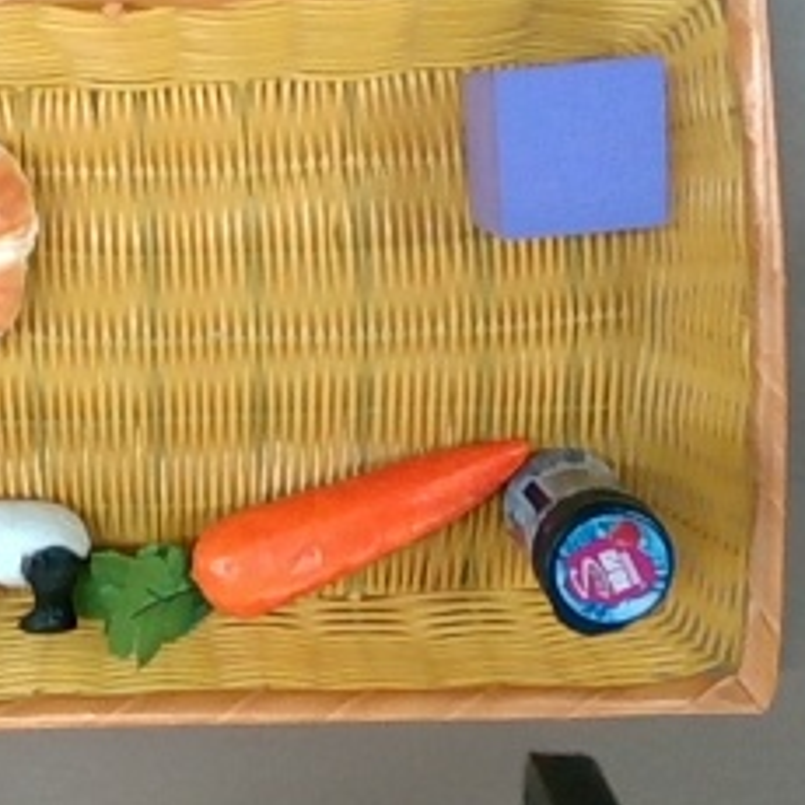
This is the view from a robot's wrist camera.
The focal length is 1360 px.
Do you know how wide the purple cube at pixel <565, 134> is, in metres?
About 0.073 metres.
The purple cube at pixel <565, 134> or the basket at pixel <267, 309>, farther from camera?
The more distant is the basket.
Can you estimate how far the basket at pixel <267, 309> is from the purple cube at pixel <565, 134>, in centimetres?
14.1 centimetres
